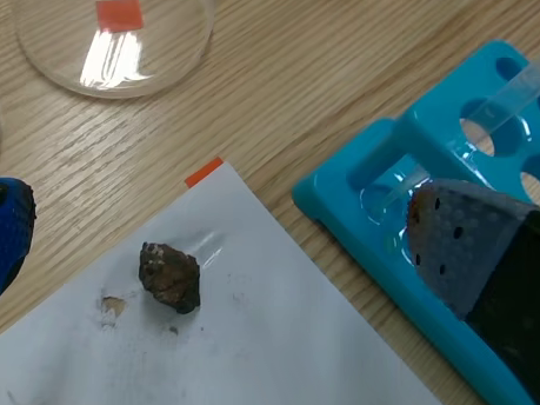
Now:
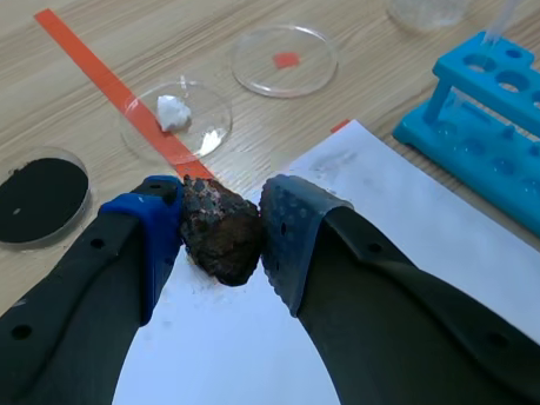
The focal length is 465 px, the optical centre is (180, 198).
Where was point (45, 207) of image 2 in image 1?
out of view
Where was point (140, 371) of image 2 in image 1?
out of view
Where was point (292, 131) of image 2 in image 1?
[114, 178]
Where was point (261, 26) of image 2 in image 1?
out of view
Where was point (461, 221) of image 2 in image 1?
[390, 392]
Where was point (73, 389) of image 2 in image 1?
on the gripper
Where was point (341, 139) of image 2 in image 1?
[203, 202]
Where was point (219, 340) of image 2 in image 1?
out of view
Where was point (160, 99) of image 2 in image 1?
out of view
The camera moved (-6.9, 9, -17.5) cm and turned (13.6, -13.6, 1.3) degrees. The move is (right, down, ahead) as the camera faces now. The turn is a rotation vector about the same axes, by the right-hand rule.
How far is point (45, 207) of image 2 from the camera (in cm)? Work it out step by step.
Same point in image 1: out of view, so can't triangulate
Depth ~ 34.3 cm
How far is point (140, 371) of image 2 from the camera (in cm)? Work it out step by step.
Same point in image 1: out of view, so can't triangulate
Depth ~ 27.1 cm
